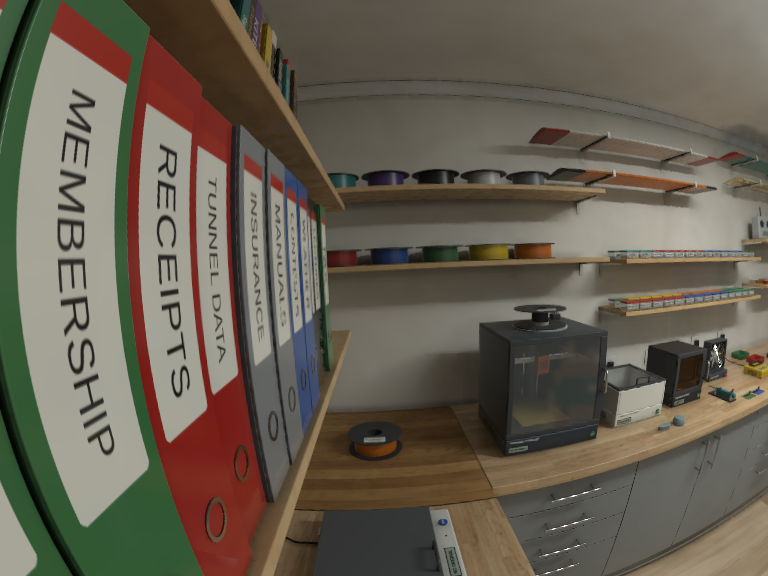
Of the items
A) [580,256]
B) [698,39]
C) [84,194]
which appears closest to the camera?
[84,194]

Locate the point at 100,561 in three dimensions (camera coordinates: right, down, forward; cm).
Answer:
(-9.3, 9.0, 6.8)

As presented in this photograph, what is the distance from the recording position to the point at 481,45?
3.800ft

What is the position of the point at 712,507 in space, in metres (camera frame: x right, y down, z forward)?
(1.669, 1.115, 1.049)

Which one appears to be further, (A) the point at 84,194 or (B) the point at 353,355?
(B) the point at 353,355

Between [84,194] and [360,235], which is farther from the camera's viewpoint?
[360,235]

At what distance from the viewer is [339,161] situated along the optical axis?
5.079ft

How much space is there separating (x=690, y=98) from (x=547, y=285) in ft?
4.473

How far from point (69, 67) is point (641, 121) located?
92.13 inches

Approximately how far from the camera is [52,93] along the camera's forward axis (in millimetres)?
66

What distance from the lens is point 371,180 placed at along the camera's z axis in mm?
1395

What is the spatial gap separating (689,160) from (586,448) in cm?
170.8

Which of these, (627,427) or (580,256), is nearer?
(627,427)

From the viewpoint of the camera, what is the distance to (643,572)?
1078mm

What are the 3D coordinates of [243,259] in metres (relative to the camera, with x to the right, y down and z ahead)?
(-0.105, -0.021, 0.257)

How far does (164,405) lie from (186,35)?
0.223 metres

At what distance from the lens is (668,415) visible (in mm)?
1144

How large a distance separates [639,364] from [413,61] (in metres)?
1.929

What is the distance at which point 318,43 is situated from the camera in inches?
44.28

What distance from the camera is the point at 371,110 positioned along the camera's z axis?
1.533 metres

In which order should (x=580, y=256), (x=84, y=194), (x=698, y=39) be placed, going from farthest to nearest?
1. (x=580, y=256)
2. (x=698, y=39)
3. (x=84, y=194)

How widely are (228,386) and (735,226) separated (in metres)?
2.899

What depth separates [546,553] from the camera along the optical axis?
0.980 meters
